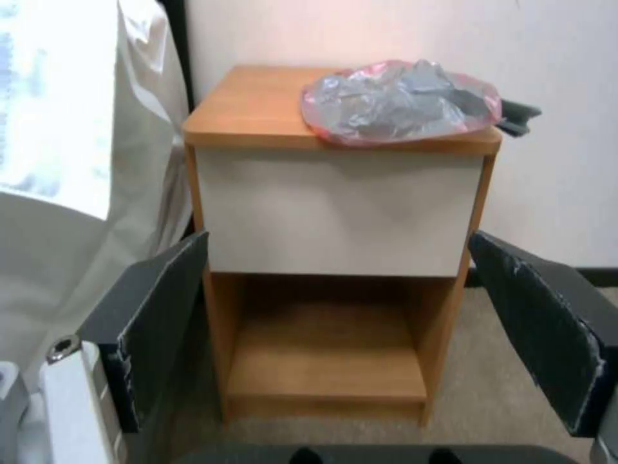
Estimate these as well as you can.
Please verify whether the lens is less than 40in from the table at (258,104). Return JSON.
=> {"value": true}
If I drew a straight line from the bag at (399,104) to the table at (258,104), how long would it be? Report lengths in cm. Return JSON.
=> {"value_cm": 20.1}
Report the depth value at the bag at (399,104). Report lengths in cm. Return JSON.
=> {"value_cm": 35.7}
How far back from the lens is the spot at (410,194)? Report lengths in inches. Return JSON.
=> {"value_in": 16.0}
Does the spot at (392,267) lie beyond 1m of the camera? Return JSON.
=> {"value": false}
